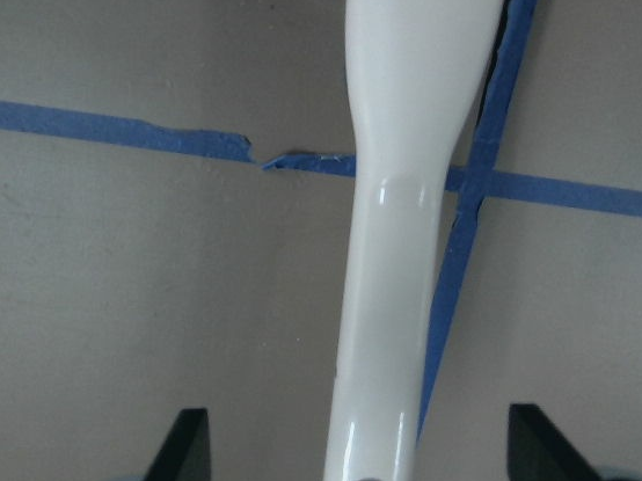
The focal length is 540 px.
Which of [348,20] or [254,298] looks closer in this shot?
[348,20]

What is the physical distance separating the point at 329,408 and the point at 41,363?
124mm

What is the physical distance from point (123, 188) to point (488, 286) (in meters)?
0.146

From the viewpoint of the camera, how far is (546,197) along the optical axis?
0.201 metres

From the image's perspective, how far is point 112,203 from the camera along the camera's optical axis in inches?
7.83

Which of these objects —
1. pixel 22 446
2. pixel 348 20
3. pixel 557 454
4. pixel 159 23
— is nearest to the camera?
pixel 557 454

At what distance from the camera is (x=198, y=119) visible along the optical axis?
18.8 centimetres

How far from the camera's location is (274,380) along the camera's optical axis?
0.231 meters

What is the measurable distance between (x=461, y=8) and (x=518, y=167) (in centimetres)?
7.8

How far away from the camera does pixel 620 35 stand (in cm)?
18.0

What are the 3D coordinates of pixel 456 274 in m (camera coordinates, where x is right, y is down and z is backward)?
(0.053, 0.013, -0.213)

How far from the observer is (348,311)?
16.8 centimetres

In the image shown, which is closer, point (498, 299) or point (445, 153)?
point (445, 153)

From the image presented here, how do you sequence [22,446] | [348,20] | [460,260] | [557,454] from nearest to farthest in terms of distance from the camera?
[557,454] → [348,20] → [460,260] → [22,446]

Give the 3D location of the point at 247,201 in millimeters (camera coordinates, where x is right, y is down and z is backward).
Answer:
(-27, -15, -200)

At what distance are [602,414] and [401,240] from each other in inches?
5.96

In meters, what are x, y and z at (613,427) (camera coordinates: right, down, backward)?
(0.131, 0.084, -0.244)

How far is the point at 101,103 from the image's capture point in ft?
0.607

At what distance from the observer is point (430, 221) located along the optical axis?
0.160 meters

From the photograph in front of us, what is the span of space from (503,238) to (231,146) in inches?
4.27

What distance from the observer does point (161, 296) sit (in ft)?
0.702

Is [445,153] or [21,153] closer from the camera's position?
[445,153]

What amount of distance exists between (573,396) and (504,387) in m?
0.031
